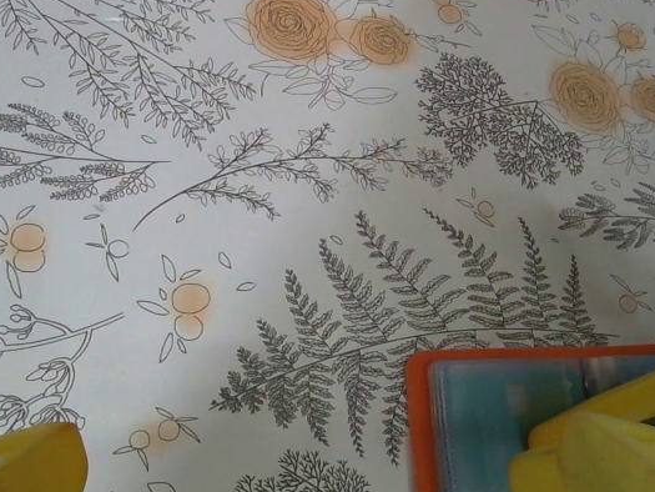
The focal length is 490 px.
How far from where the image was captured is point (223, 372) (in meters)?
0.161

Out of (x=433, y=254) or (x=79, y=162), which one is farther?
(x=433, y=254)

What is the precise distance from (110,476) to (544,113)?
0.766ft

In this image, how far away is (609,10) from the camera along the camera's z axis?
270 millimetres

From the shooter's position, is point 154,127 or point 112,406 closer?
point 112,406

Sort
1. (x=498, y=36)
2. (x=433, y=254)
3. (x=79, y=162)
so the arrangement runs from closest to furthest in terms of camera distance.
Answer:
1. (x=79, y=162)
2. (x=433, y=254)
3. (x=498, y=36)

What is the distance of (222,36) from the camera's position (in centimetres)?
20.5

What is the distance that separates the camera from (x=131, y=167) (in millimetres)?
177

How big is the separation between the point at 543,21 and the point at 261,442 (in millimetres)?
243

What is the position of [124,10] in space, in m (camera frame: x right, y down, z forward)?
(-0.083, -0.096, 0.198)

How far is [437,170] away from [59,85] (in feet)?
0.501

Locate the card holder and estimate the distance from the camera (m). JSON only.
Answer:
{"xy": [470, 440], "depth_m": 0.163}

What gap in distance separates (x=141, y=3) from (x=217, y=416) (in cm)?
16.8

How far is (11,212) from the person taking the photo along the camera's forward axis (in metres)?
0.161

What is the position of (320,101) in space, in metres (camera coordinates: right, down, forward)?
(-0.003, -0.060, 0.206)

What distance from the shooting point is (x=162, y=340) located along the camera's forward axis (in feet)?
0.524

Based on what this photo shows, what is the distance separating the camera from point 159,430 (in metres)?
0.150

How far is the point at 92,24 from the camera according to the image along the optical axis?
0.193m
